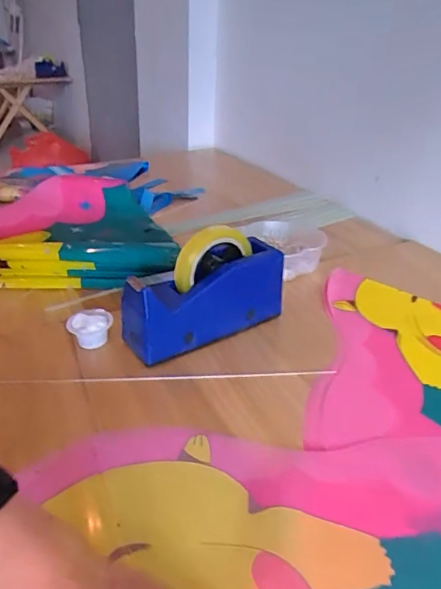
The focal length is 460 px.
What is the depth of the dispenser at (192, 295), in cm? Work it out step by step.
Endpoints: (121, 321), (283, 255)
Physical size ≈ 21.1 cm
Size in pixels = sqrt((283 - 121)^2 + (321 - 255)^2) = 175 px
Distance from the camera = focal length * physical size / size in pixels = 460 * 21.1 / 175 = 55.5 cm
